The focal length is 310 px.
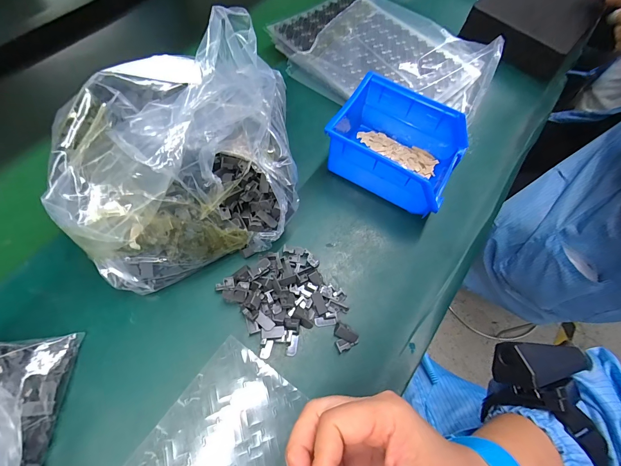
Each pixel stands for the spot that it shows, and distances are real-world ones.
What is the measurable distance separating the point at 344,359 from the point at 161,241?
0.19 metres

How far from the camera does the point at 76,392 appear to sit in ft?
0.85

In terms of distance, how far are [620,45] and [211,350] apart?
61.7 cm

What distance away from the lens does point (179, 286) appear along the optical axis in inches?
11.95

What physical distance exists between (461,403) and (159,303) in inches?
14.14

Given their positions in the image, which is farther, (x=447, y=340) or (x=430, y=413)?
(x=447, y=340)

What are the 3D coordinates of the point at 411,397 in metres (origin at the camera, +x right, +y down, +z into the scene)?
(0.125, 0.204, 0.382)

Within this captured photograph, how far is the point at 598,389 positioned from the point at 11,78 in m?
0.77

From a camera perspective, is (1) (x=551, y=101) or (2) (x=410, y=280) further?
(1) (x=551, y=101)

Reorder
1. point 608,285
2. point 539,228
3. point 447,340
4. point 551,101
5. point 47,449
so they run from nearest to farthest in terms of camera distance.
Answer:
point 47,449, point 551,101, point 608,285, point 539,228, point 447,340

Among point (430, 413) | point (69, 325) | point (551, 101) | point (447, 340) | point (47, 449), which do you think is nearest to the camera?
point (47, 449)

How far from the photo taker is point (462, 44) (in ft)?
1.54

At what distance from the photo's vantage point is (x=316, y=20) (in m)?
0.47

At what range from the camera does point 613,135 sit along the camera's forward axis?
0.51 meters

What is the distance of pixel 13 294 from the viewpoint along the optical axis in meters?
0.29

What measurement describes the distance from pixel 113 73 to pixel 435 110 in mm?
306

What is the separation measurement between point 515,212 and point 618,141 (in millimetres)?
184

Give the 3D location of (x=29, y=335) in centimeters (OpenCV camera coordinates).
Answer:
(-24.5, 8.9, 27.0)

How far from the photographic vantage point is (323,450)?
0.17 m

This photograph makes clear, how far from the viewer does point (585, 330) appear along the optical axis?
3.607ft

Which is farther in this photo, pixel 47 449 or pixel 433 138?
pixel 433 138

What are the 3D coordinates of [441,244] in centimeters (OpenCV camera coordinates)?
(14.7, 1.3, 34.8)

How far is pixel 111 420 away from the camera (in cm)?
25.7
